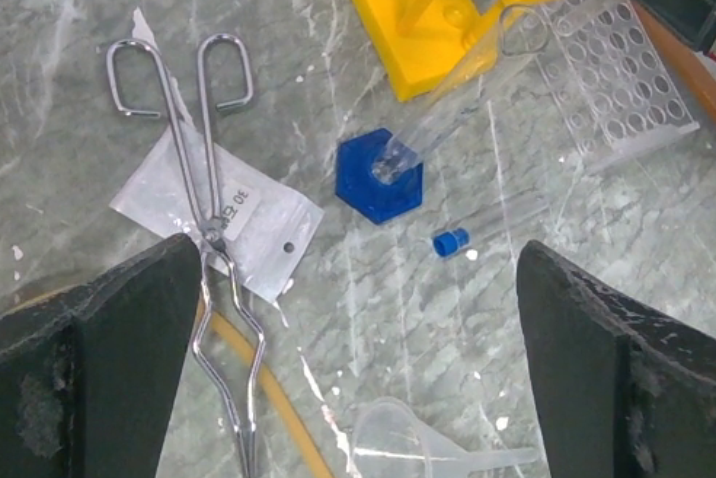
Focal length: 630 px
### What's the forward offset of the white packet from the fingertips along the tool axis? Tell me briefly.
117 mm.

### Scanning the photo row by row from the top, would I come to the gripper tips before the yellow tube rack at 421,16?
No.

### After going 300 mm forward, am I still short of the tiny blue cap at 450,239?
no

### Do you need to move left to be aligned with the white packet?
yes

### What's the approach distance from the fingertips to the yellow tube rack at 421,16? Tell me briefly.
250 mm along the approach axis.

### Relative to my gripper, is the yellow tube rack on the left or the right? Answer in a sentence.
That's right.

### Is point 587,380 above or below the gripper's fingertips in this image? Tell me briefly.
Point 587,380 appears below the gripper's fingertips in the image.

